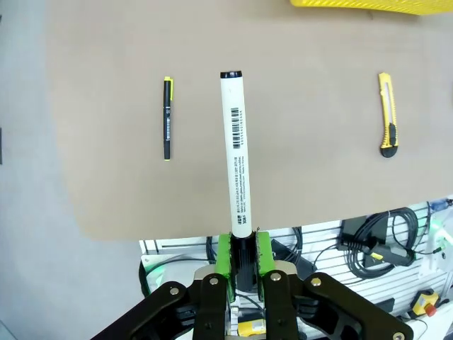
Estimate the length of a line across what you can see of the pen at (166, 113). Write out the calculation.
Physical span ≈ 13.4 cm
Endpoints: (165, 160), (168, 76)
Span in pixels = sqrt((168 - 165)^2 + (160 - 76)^2) = 84 px
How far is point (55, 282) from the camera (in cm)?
158.4
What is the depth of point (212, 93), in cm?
38.3
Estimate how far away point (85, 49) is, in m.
0.371
